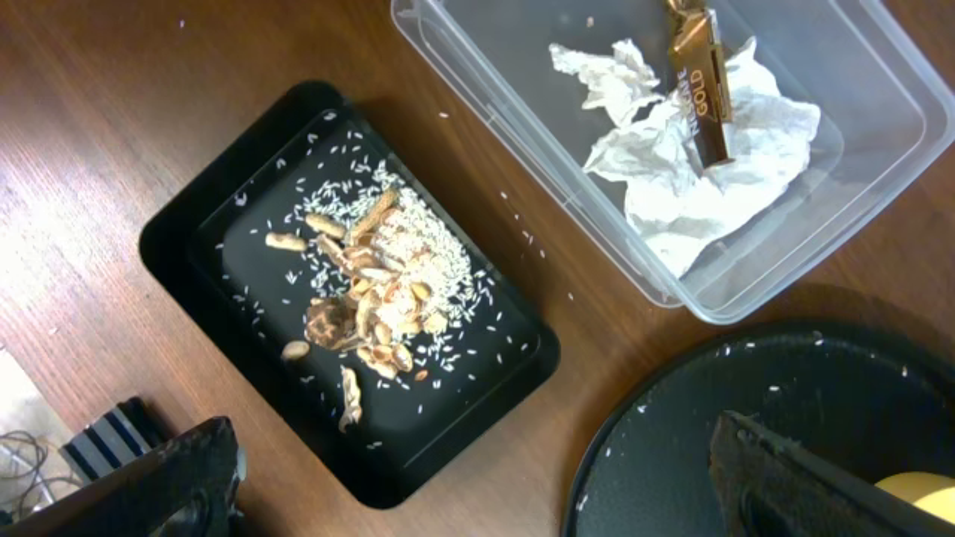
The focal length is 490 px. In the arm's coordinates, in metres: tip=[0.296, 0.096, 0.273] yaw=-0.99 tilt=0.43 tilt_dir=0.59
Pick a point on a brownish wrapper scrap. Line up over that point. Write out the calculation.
Brownish wrapper scrap: pixel (697, 60)
Going straight down, the gripper lands at: (478, 306)
Gap right in the picture ~ 0.149 m
Gap up in the picture ~ 0.175 m
Picture right, in the arm's axes = (cos(yaw), sin(yaw)) = (cos(-0.99), sin(-0.99)) = (0.549, -0.836)
Picture up, in the arm's axes = (-sin(yaw), cos(yaw)) = (0.836, 0.549)
Move = gap right * picture right + gap up * picture up = 0.149 * (0.549, -0.836) + 0.175 * (0.836, 0.549) = (0.228, -0.028) m
Goal = tip + move = (0.296, 0.096) + (0.228, -0.028) = (0.524, 0.068) m
Length of the move = sqrt(0.228**2 + (-0.028)**2) = 0.230 m
Lined up before moving (within 0.02 m)? 0.230 >= 0.02, so no
